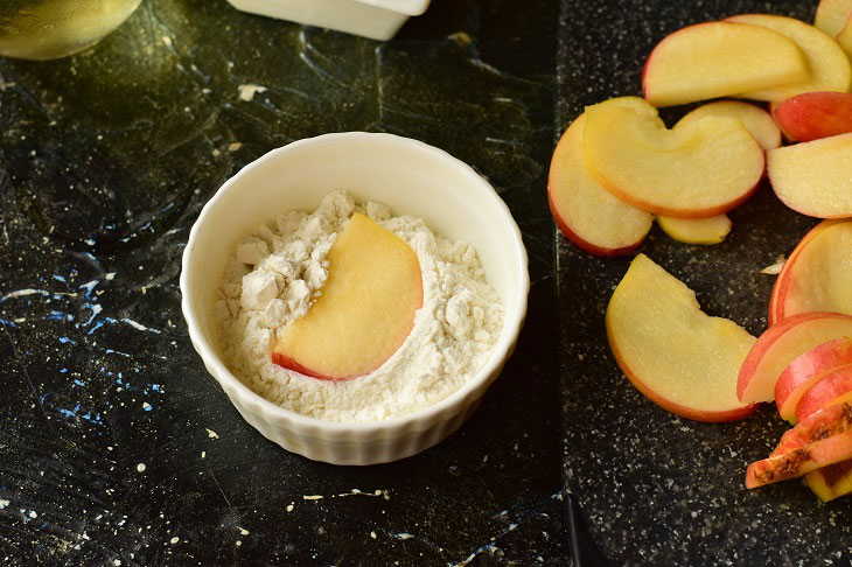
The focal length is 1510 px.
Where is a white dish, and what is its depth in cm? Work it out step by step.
Location: (405, 195)
Opposite edges: (302, 454), (396, 137)
Apparent span = √((396 - 302)² + (454 - 137)²) = 331 px
Physical span ≈ 11.4 cm
Depth = focal length × physical span / apparent span = 1510 × 11.4 / 331 = 52.0 cm
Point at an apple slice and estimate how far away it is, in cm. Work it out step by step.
Location: (670, 160)
Opposite edges: (584, 141), (759, 179)
Apparent span = √((759 - 584)² + (179 - 141)²) = 179 px
Physical span ≈ 6.5 cm
Depth = focal length × physical span / apparent span = 1510 × 6.5 / 179 = 54.8 cm
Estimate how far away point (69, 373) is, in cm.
53.0
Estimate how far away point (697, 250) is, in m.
0.550
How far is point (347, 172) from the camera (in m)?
0.531
